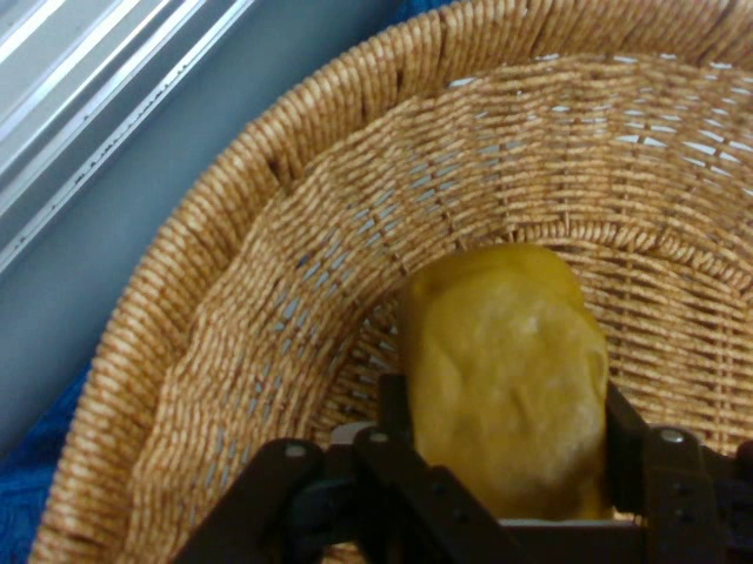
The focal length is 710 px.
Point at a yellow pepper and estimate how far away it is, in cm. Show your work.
Position in the image: (507, 375)
Endpoints: (407, 385), (607, 380)
Apparent size = √((607 - 407)² + (385 - 380)²) = 200 px
Physical size ≈ 4.2 cm
Distance from the camera = focal length · physical size / apparent size = 710 · 4.2 / 200 = 14.9 cm
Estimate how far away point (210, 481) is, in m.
0.190
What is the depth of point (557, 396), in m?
0.148
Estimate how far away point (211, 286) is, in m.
0.179
